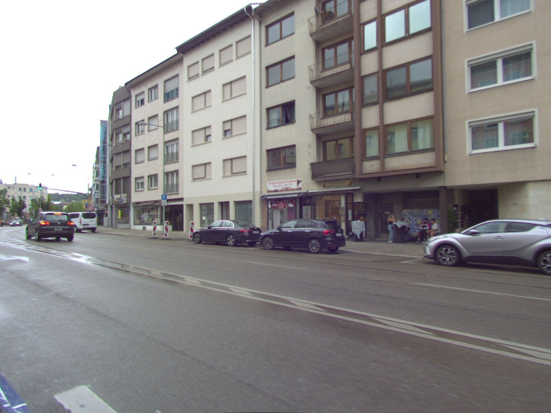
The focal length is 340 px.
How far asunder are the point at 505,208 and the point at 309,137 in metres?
11.0

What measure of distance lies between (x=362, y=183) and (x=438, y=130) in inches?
185

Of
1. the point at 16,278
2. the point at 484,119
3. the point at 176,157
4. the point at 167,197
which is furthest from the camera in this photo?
the point at 176,157

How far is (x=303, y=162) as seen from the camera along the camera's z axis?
22.1 metres

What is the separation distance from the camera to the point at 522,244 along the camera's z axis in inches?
392

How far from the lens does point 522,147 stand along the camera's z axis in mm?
14986

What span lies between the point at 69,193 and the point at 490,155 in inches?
2085

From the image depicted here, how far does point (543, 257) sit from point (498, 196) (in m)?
10.5

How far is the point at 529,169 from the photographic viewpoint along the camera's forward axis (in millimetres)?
14695

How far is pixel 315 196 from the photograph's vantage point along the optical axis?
21.4m

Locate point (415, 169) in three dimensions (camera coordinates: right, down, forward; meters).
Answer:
(6.83, -1.75, 17.00)

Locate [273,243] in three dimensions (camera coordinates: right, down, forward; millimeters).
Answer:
(-104, 1683, 16269)

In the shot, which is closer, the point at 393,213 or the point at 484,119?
the point at 484,119

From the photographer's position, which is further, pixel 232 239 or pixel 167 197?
pixel 167 197

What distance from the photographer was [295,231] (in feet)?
51.7

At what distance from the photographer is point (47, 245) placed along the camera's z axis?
17.1 m

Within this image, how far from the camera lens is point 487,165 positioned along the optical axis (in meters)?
15.6

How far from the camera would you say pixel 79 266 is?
981 centimetres

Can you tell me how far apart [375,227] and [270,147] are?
8.78m

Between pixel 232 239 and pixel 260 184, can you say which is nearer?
pixel 232 239

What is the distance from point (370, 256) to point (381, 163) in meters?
5.57

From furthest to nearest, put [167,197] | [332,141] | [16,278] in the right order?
[167,197]
[332,141]
[16,278]

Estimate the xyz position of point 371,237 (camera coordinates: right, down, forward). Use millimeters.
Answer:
(5738, 1816, 20884)
